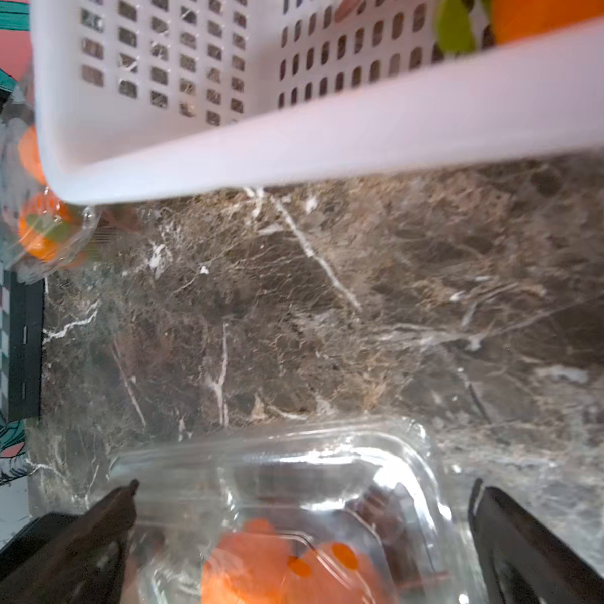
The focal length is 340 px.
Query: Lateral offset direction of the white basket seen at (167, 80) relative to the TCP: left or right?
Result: Left.
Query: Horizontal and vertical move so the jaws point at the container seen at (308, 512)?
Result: Right by 0.3 cm / down by 10.3 cm.
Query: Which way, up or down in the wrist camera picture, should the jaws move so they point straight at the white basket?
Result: Up.
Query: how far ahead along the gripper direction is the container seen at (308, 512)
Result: 6.8 cm.
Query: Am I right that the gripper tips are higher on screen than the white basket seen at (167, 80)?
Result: No.
